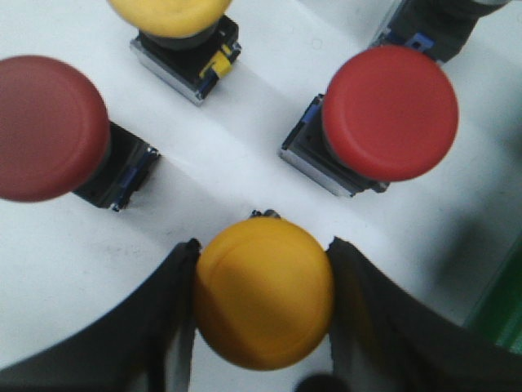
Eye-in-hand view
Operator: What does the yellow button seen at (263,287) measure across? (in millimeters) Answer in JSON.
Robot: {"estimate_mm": 37}
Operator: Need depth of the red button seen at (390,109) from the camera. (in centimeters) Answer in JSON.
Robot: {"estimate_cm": 11.0}
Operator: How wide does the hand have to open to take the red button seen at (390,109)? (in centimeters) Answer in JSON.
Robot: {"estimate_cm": 3.7}
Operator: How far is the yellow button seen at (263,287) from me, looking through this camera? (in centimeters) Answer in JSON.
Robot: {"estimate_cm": 10.3}
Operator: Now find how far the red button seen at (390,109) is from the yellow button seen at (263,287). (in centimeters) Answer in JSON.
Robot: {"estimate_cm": 5.9}
